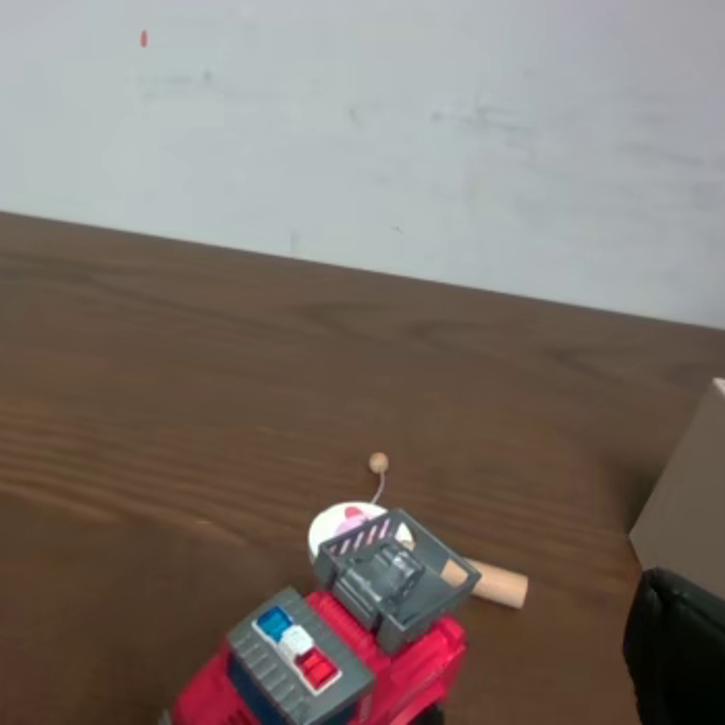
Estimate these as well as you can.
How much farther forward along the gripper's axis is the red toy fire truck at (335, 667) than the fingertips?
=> approximately 6.7 centimeters
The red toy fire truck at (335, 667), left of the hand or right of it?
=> right
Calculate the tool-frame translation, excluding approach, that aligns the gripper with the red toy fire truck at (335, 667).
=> right 1.2 centimeters; down 9.2 centimeters
